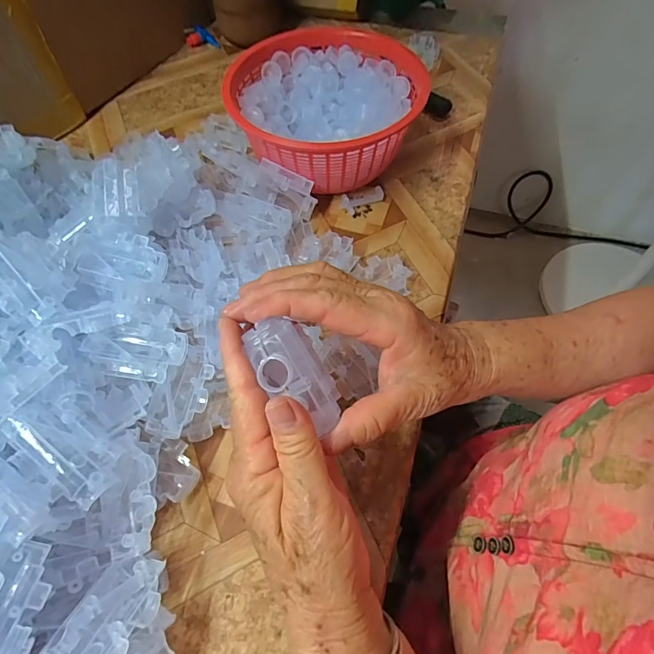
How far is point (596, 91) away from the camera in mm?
1120

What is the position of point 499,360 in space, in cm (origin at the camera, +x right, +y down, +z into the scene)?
(11.0, 2.2, 28.1)

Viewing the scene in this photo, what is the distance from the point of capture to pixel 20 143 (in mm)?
392

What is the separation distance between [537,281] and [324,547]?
1.339 m

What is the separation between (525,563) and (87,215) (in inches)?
15.45

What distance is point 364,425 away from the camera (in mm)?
229

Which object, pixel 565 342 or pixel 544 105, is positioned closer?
pixel 565 342

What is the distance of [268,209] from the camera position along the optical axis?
40.5 centimetres

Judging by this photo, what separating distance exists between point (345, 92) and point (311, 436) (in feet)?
1.264

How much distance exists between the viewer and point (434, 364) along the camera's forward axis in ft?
0.816

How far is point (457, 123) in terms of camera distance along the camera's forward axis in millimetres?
508

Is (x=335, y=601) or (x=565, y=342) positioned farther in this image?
(x=565, y=342)

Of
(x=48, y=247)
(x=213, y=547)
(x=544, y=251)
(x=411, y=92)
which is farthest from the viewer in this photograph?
(x=544, y=251)

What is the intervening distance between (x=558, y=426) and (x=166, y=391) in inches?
10.59

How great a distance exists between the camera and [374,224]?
0.424 metres

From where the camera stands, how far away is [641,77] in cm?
108.8

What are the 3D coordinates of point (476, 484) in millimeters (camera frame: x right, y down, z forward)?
(123, 130, 356)

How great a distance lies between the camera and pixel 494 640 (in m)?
0.242

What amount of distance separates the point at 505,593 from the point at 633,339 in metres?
0.190

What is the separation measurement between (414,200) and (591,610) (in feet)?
1.171

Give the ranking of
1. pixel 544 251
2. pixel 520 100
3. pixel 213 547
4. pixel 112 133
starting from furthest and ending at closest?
pixel 544 251, pixel 520 100, pixel 112 133, pixel 213 547

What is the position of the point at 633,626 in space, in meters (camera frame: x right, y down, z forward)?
(0.135, 0.133, 0.191)

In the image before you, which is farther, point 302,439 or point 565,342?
point 565,342
